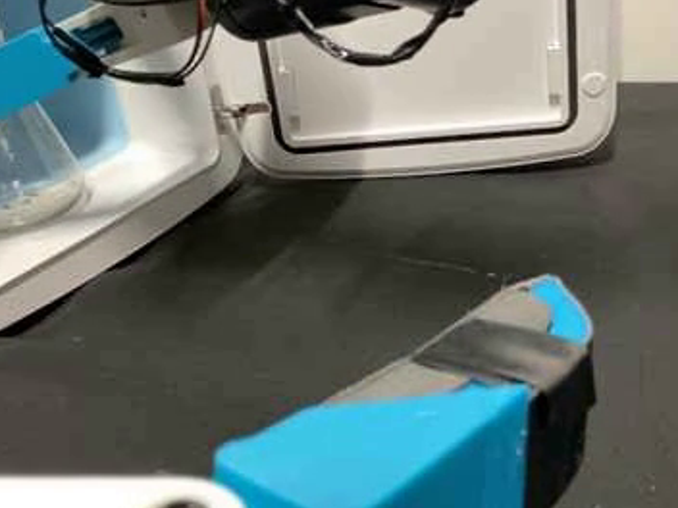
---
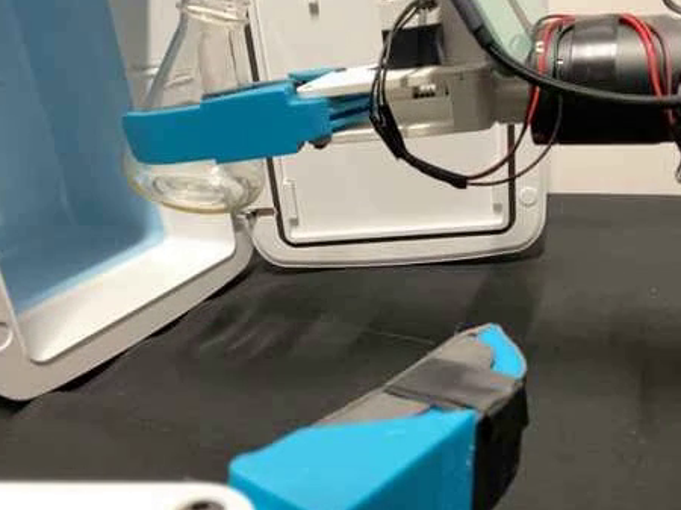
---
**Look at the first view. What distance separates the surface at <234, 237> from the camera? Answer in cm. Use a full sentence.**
As far as I can tell, the surface at <234, 237> is 57.0 centimeters from the camera.

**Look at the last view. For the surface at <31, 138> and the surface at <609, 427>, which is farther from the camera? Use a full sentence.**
Of the surface at <31, 138> and the surface at <609, 427>, the one with the larger depth is the surface at <31, 138>.

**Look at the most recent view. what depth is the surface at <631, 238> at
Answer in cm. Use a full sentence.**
Measured from the camera, the surface at <631, 238> is 61.8 centimeters away.

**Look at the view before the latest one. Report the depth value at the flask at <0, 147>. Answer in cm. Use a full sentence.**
Along the camera's viewing axis, the flask at <0, 147> is 55.3 centimeters out.

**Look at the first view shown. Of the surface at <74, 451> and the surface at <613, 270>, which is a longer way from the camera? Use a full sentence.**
Looking at the surface at <74, 451> and the surface at <613, 270>, the one further back is the surface at <613, 270>.

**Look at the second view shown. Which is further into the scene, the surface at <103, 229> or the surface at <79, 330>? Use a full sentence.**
Out of the surface at <103, 229> and the surface at <79, 330>, the one further from the camera is the surface at <103, 229>.

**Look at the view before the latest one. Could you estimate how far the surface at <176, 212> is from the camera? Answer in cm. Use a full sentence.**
Looking through the camera, the surface at <176, 212> is about 60.2 centimeters away.

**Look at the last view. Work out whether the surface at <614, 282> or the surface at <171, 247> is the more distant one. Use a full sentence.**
Of the two, the surface at <614, 282> and the surface at <171, 247>, the farther is the surface at <171, 247>.

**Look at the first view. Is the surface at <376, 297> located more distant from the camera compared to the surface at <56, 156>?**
no

